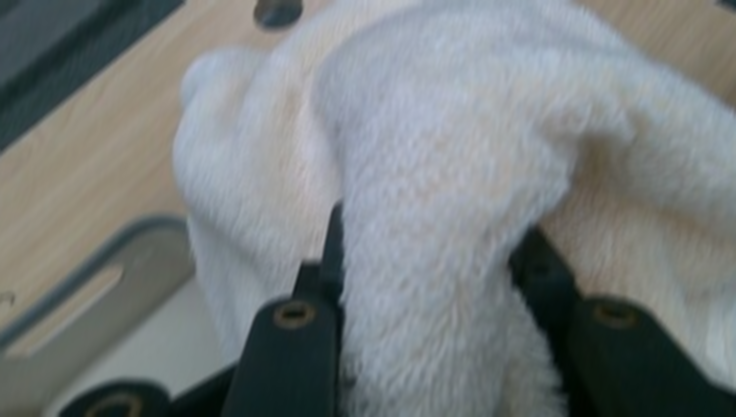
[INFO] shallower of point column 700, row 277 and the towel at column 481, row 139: the towel at column 481, row 139
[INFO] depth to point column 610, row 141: 9.0 cm
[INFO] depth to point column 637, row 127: 8.8 cm
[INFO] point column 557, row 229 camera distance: 11.4 cm
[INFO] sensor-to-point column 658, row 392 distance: 5.8 cm
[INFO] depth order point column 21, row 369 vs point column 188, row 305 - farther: point column 188, row 305
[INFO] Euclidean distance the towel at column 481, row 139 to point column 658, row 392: 4.3 cm
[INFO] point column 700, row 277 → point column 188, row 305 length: 34.1 cm
